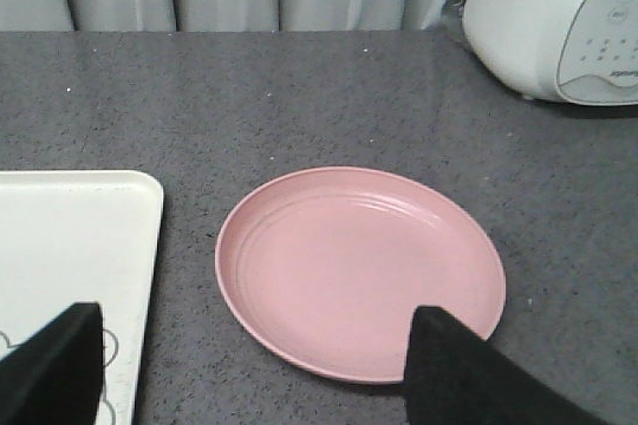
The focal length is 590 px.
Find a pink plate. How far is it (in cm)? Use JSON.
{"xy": [332, 254], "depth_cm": 43.8}
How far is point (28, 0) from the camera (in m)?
0.71
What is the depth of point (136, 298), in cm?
40.7
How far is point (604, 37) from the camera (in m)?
0.52
